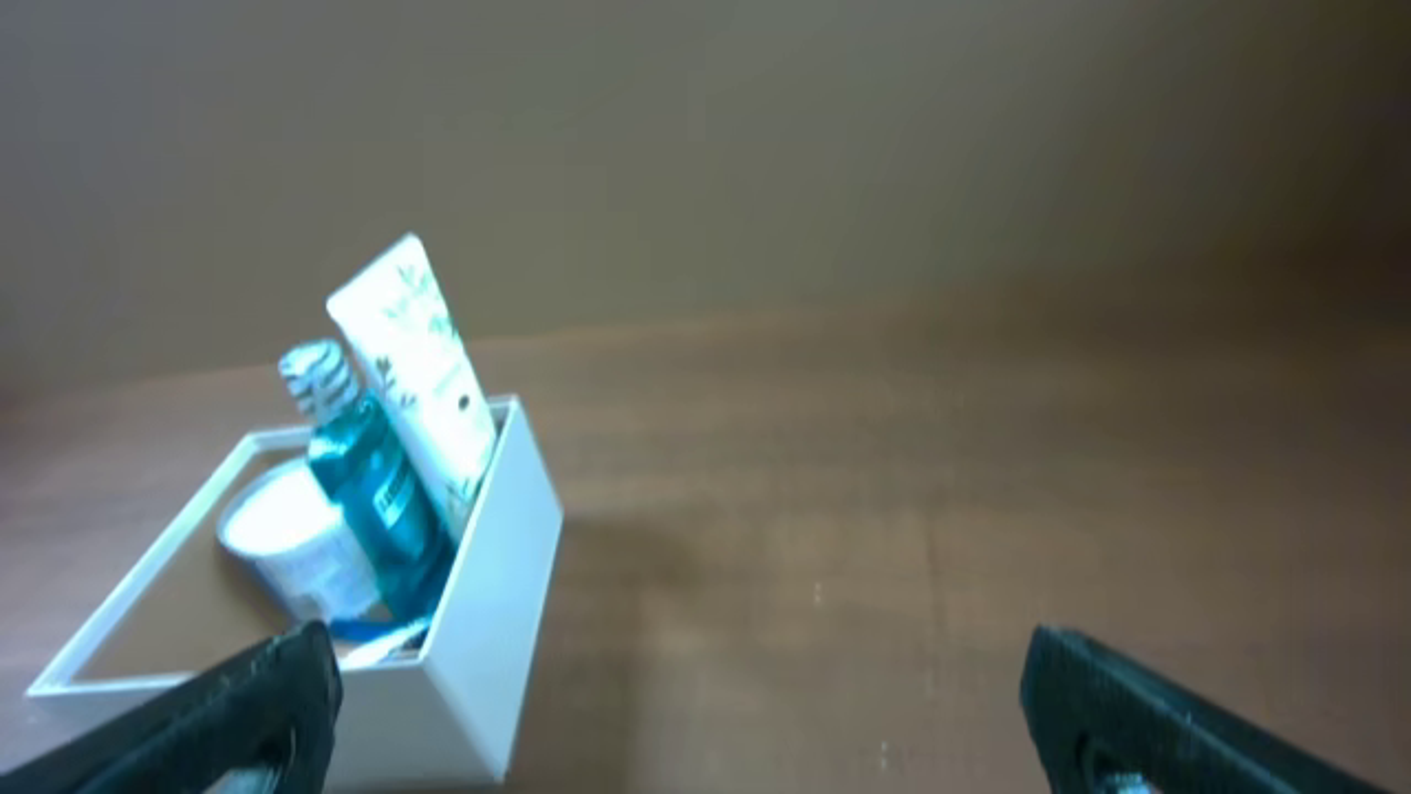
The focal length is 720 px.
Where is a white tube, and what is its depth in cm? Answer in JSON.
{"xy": [389, 312], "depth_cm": 35.0}
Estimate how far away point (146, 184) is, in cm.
66.1
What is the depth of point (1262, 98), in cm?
55.3
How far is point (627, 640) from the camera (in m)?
0.400
